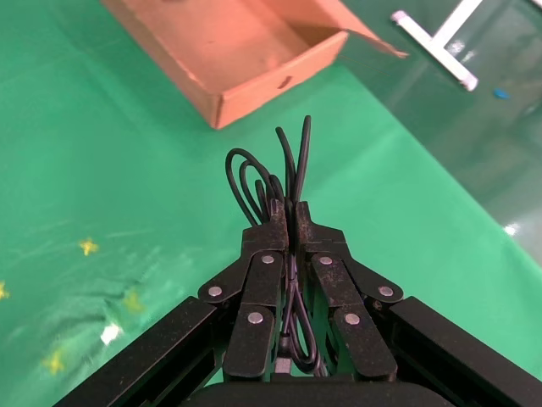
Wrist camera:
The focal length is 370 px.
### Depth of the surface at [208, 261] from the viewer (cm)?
~29.9 centimeters

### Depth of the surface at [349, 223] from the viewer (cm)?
~34.5 centimeters

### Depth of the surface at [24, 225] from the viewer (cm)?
~27.5 centimeters

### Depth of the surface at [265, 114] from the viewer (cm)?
~37.8 centimeters

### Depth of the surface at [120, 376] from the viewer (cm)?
~7.3 centimeters

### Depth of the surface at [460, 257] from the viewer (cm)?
~36.1 centimeters

